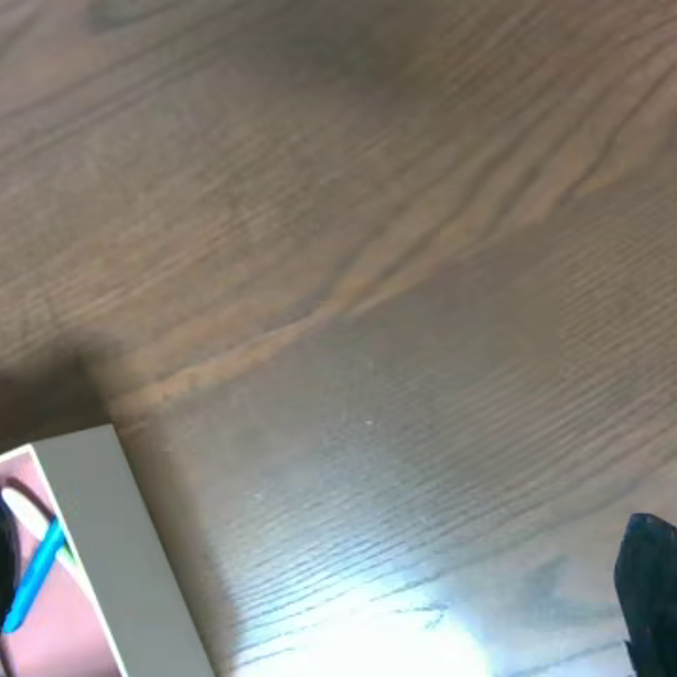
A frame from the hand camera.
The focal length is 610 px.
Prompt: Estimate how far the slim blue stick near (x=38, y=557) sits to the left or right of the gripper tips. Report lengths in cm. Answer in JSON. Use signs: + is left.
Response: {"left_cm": 17.6}

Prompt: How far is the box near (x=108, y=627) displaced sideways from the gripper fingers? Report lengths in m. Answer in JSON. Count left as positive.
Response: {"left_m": 0.104}

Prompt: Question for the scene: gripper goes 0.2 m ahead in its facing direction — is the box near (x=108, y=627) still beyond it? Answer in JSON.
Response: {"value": false}

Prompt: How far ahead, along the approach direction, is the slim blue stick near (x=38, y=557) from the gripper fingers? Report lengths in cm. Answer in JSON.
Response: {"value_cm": 21.8}

